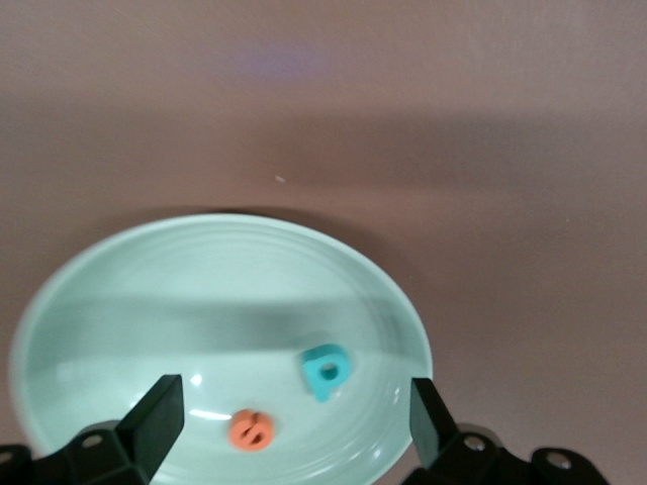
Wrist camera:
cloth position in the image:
Not in view.
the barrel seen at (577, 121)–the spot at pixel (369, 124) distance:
Not in this picture.
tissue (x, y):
No tissue visible.
farthest of the spot at pixel (313, 356) and the spot at pixel (537, 15):
The spot at pixel (313, 356).
the spot at pixel (314, 389) camera range:
21.3 centimeters.
green plate in view:
YES.
